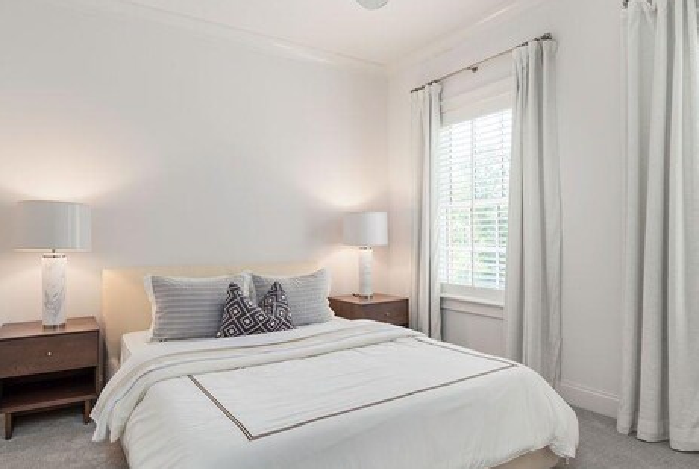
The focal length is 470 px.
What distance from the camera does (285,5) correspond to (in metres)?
3.60

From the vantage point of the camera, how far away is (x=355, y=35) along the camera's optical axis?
416 cm

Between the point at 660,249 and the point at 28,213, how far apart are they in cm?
372

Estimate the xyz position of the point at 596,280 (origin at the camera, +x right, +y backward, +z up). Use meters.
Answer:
(1.63, -3.15, -0.30)

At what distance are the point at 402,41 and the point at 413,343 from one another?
2.84 meters

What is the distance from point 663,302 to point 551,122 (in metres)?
1.41

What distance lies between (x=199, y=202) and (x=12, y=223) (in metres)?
1.29

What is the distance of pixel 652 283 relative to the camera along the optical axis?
8.88ft

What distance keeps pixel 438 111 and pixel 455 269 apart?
1.42m

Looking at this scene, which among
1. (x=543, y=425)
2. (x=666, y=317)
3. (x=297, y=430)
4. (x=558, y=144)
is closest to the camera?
(x=297, y=430)

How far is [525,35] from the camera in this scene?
3.62 metres

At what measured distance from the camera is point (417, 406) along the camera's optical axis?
1.86 metres

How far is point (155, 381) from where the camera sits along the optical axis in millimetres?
2098

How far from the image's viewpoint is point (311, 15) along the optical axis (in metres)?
3.77

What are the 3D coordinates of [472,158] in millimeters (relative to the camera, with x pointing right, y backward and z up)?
(1035, -4047, 639)

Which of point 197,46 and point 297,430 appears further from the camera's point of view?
point 197,46

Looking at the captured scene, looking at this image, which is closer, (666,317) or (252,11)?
(666,317)

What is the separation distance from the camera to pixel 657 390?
2.70 meters

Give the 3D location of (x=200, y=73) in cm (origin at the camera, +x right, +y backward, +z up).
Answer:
(-123, -391, 132)

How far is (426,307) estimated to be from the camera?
427cm

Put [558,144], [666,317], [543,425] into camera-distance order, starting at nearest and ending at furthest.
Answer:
1. [543,425]
2. [666,317]
3. [558,144]

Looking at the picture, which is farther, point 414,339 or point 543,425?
point 414,339

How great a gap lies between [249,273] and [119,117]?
1.54 metres
